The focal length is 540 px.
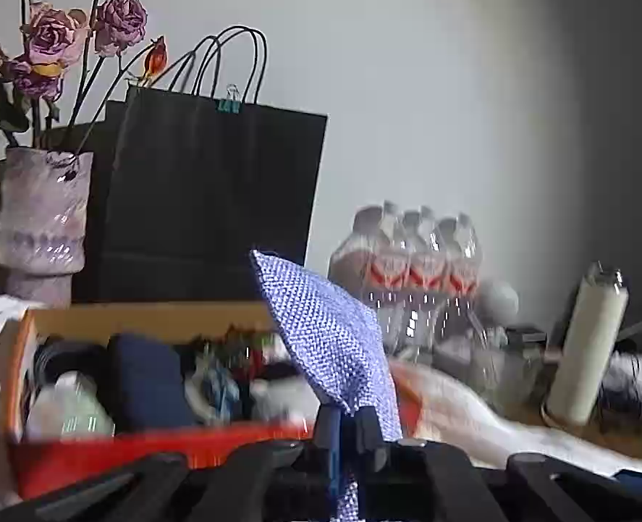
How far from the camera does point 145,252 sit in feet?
2.06

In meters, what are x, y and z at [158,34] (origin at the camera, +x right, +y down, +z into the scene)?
(-0.222, -0.308, 0.667)

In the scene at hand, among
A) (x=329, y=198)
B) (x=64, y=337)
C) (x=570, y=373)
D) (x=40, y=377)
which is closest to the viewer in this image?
(x=40, y=377)

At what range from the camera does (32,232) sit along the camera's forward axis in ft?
1.88

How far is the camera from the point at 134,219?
0.62 m

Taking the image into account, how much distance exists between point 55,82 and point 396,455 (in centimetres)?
53.9

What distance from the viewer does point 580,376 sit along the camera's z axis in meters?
0.63

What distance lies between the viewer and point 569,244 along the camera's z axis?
0.91 m

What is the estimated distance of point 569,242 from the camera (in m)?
0.91

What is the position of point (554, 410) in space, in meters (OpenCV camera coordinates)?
(0.311, 0.199, 0.658)

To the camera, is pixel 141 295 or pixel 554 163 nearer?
pixel 141 295

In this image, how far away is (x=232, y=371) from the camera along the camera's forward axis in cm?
51.1

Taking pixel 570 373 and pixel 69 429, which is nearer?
pixel 69 429

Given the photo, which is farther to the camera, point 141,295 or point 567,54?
point 567,54

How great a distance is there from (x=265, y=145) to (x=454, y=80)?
13.25 inches

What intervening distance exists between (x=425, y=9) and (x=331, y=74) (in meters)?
0.18

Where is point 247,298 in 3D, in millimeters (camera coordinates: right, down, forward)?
(-91, 46, 669)

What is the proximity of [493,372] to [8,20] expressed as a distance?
781 mm

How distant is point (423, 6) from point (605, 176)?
46.2 cm

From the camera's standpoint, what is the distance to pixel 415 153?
2.616 ft

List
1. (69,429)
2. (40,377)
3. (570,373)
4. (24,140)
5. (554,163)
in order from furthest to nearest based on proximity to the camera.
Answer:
1. (554,163)
2. (570,373)
3. (24,140)
4. (40,377)
5. (69,429)

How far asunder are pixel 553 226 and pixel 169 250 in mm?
645

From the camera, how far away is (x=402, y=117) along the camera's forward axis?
77.9 centimetres
